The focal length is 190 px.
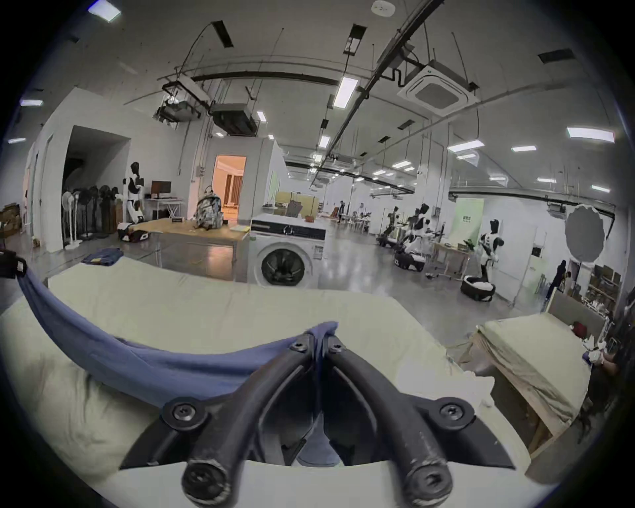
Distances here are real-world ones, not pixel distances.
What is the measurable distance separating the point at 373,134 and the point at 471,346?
904.9cm

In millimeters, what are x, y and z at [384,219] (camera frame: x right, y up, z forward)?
(2659, 1382, 7050)

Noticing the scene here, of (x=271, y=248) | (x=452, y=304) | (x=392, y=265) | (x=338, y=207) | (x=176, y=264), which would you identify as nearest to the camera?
(x=271, y=248)

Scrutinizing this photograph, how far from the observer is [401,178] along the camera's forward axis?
7.378m

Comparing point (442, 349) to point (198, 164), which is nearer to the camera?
point (442, 349)

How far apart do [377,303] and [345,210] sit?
22.990 feet

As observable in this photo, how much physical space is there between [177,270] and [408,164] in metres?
8.153

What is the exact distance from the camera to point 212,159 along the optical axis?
5370 mm

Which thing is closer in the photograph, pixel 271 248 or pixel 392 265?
pixel 271 248

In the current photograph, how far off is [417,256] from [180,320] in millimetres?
4426

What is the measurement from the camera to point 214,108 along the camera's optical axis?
366.0cm

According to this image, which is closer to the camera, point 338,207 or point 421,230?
point 421,230

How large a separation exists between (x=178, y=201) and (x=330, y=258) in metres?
4.699

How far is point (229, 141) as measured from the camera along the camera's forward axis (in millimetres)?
5305

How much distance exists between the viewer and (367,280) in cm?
306.9

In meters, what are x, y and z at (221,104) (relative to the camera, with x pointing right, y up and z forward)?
(-2.642, 4.134, 3.657)

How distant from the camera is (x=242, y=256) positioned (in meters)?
1.438

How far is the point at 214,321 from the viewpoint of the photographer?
0.580 m

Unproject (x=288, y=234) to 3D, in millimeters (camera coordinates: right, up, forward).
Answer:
(-215, 147, 1403)

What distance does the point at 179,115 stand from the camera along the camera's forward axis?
358.4cm

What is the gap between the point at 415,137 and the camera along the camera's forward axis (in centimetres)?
585.1

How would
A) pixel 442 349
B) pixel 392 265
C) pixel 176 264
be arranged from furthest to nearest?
pixel 392 265, pixel 176 264, pixel 442 349

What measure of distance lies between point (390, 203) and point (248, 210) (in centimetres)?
536.6
